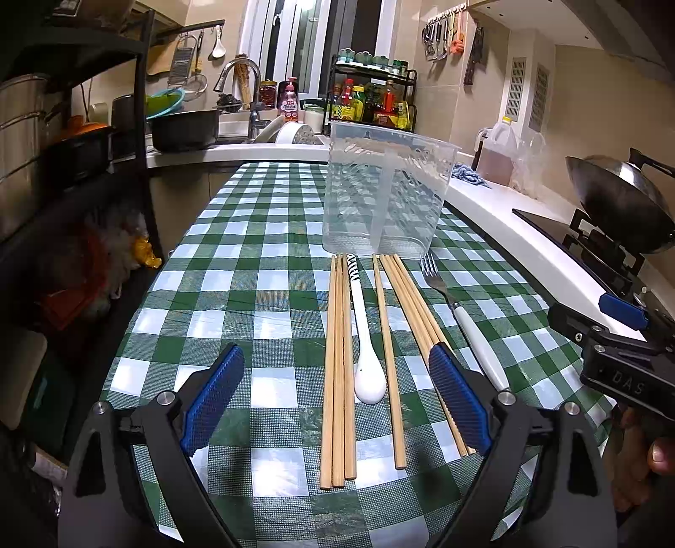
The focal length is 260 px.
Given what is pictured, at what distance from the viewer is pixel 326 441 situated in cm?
13.0

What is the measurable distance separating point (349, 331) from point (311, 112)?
114.5 cm

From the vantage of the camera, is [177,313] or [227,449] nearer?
[227,449]

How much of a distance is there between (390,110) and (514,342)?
1.114 metres

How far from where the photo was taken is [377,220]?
0.966 ft

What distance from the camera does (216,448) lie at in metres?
0.116

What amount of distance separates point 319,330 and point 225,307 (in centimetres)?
8.7

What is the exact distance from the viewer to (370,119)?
3.436ft

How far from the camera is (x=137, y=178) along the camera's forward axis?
0.576 metres

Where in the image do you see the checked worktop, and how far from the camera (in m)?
(262, 295), 0.234 m

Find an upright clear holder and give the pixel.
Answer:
[380, 198]

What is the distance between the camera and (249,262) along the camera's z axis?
27.6cm

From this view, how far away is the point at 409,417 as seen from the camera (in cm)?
14.9

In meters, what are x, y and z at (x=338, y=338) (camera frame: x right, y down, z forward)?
(0.001, 0.051, 0.200)

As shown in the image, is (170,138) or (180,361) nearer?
(180,361)

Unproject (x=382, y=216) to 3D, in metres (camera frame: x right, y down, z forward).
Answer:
(0.051, -0.067, 0.292)

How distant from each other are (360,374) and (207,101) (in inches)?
53.54

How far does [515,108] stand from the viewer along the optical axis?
0.655m

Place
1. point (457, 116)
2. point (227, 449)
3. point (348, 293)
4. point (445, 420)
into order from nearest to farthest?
point (227, 449), point (445, 420), point (348, 293), point (457, 116)
